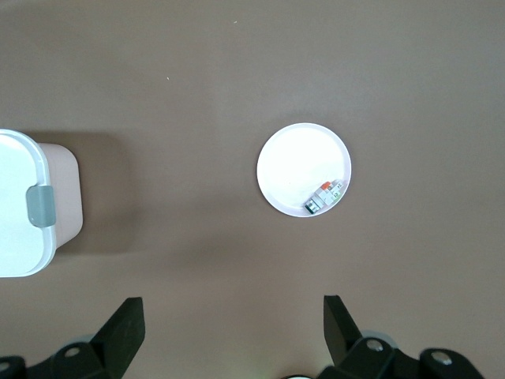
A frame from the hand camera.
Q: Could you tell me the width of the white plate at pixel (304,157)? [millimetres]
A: 184
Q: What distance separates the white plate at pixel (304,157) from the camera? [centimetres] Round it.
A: 61
